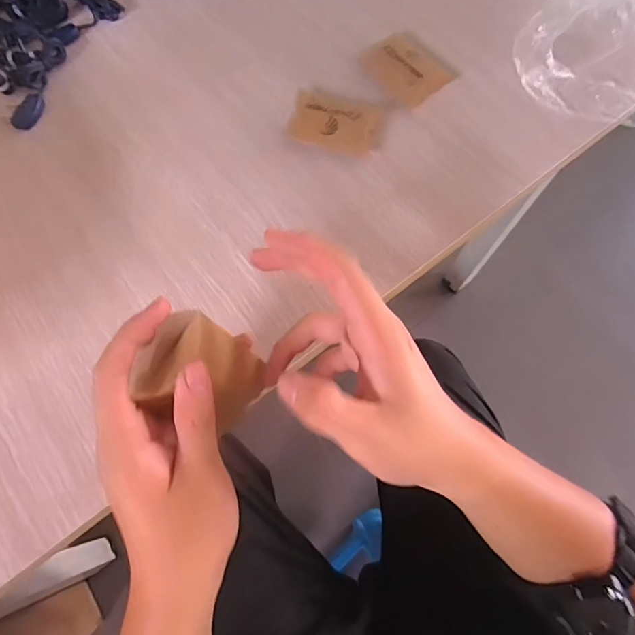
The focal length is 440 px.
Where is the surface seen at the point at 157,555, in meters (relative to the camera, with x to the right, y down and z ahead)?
(-0.077, 0.114, 0.213)

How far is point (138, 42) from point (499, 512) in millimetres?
491

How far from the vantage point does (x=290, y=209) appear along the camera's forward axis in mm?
358

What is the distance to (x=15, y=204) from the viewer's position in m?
0.356

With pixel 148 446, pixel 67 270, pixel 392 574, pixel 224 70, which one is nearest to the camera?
pixel 148 446

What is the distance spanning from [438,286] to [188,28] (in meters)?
0.809

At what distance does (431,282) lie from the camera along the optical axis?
1084mm

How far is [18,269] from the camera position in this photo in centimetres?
33.7

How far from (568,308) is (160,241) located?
104.8 cm

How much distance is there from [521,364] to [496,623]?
2.919ft

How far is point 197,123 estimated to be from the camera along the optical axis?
15.26 inches

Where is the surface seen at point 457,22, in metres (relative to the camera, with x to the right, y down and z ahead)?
(0.134, -0.283, 0.425)

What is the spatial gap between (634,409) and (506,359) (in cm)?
30.4

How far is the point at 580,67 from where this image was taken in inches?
15.61

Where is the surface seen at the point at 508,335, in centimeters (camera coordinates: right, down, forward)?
(51.5, 4.9, 120.7)

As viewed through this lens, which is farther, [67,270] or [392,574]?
[392,574]

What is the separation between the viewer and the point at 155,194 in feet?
1.183

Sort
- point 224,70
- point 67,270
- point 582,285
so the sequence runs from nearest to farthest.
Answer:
point 67,270
point 224,70
point 582,285

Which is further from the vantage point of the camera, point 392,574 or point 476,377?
point 476,377

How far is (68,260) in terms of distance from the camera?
33.9cm

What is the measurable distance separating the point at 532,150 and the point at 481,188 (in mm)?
58

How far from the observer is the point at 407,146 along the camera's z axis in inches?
14.85
